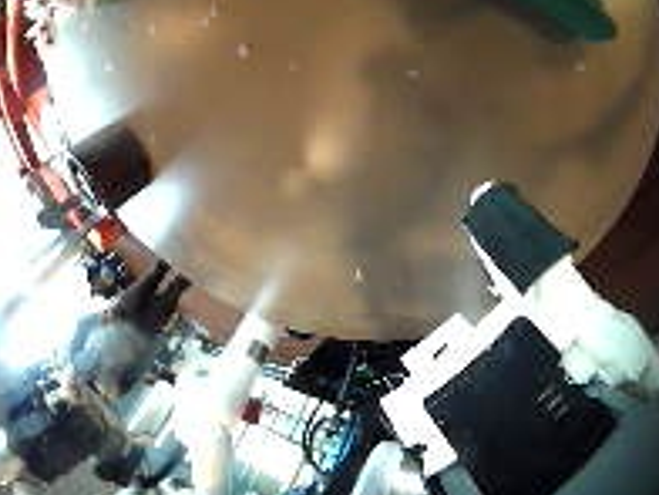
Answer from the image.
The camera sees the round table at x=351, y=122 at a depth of 18.1 cm.
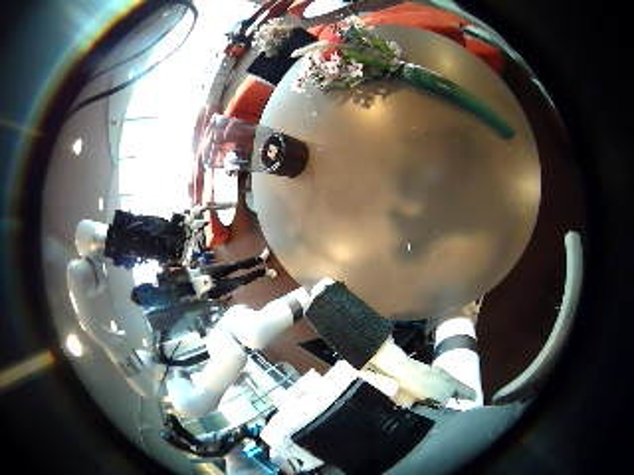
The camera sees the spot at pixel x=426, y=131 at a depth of 20.2 cm.
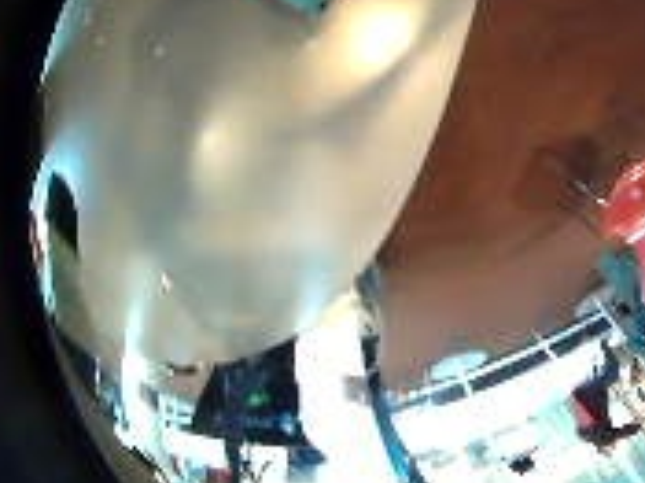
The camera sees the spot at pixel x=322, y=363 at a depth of 39.3 cm.
